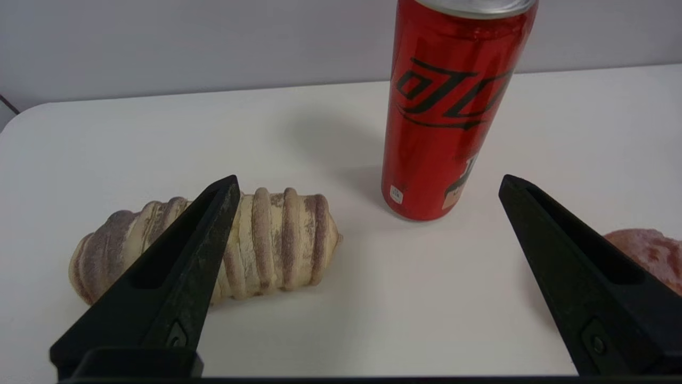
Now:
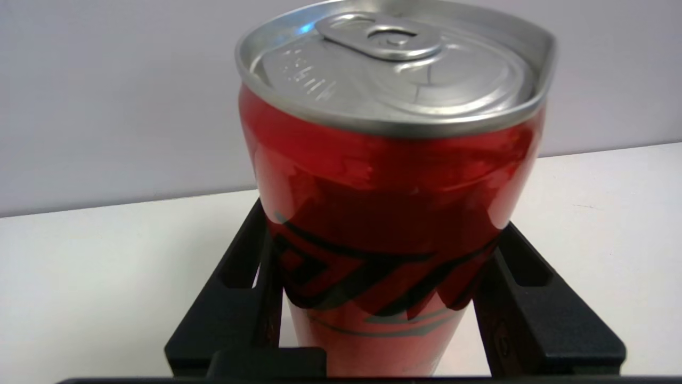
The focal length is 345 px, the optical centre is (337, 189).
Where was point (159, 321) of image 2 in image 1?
[257, 163]
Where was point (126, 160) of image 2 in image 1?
[223, 53]
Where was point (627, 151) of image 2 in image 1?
[627, 69]
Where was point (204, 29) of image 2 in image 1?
out of view
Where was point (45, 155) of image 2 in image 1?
[166, 46]
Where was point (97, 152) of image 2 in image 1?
[203, 45]
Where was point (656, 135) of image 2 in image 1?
[657, 56]
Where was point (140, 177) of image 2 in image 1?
[231, 68]
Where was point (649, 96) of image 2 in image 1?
[654, 18]
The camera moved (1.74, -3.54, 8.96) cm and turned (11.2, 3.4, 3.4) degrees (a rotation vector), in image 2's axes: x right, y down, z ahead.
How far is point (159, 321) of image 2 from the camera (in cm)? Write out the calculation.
Same point in image 1: (257, 163)
Lens distortion: small
Without the rotation = (257, 163) rotated by (-11.2, -3.4, -3.4) degrees = (235, 236)
Parallax in y = 236 - 321 = -85 px
Pixels from centre = 236 - 189 = 47 px
Depth = (focal length * move down - pixels from centre * move ahead) / parallax = (345 * (-3.54) - 47 * 8.96) / (-85) = (-1221.3 - 421.12) / (-85) = -1642.42 / (-85) = 19.3 cm
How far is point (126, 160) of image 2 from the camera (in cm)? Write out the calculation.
Same point in image 1: (223, 53)
Lens distortion: small
Without the rotation = (223, 53) rotated by (-11.2, -3.4, -3.4) degrees = (201, 131)
Parallax in x = 201 - 126 = 75 px
Pixels from centre = 201 - 337 = -136 px
Depth = (focal length * move right - pixels from centre * move ahead) / parallax = (345 * 1.74 - (-136) * 8.96) / 75 = (600.3 - (-1218.56)) / 75 = 1818.86 / 75 = 24.3 cm
